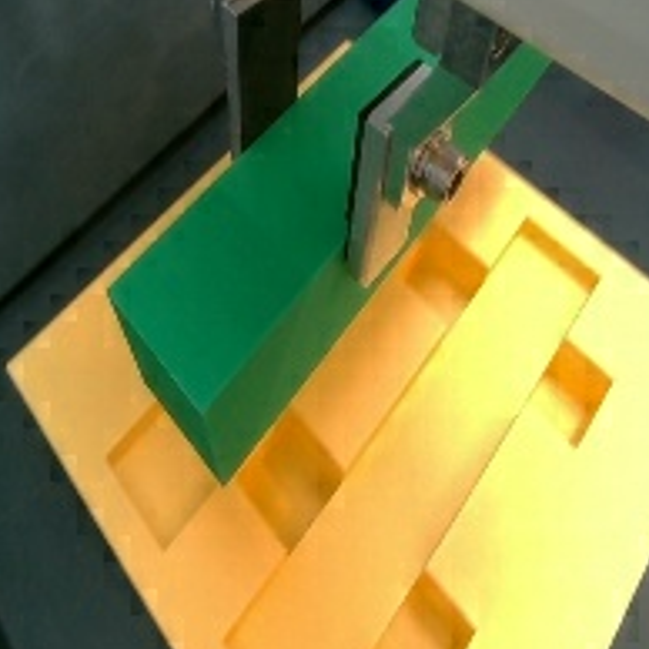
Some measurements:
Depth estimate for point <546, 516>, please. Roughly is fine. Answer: 209 millimeters from the camera.
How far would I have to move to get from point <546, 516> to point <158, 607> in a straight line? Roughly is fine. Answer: 149 millimeters or so.
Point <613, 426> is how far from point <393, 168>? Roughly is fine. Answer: Just about 165 millimeters.
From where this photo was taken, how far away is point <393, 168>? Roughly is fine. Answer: About 109 millimeters from the camera.
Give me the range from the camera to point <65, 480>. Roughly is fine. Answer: It's roughly 258 millimeters from the lens.
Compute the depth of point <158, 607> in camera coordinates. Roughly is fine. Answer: Maybe 190 millimeters.
